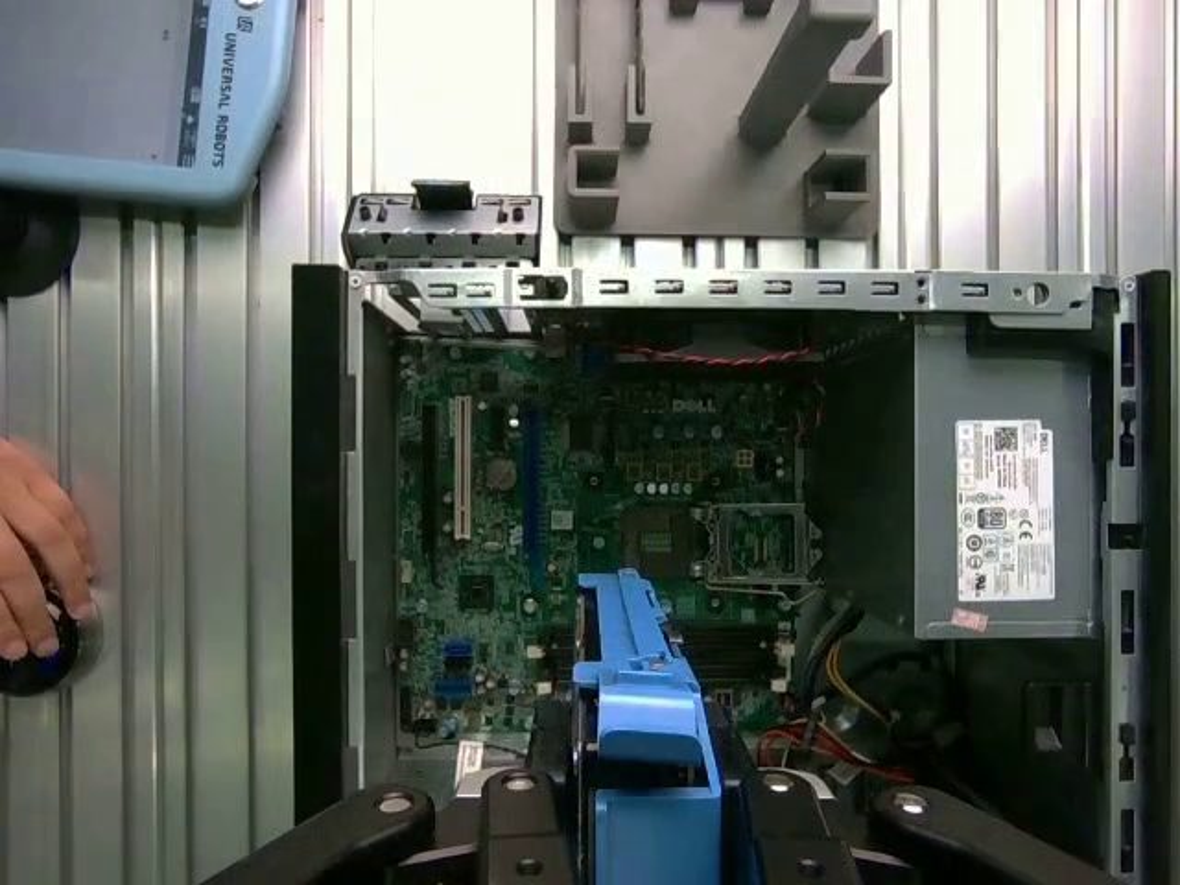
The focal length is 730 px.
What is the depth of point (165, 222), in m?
0.457
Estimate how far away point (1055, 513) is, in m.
0.310
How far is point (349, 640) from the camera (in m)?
0.294
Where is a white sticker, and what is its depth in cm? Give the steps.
Location: (1005, 456)
Edge pixels: (1004, 421), (1006, 600)
Size in pixels = √((1006 - 1004)² + (600 - 421)²) = 179 px
Physical size ≈ 7.7 cm
Distance = focal length × physical size / size in pixels = 730 × 7.7 / 179 = 31.4 cm
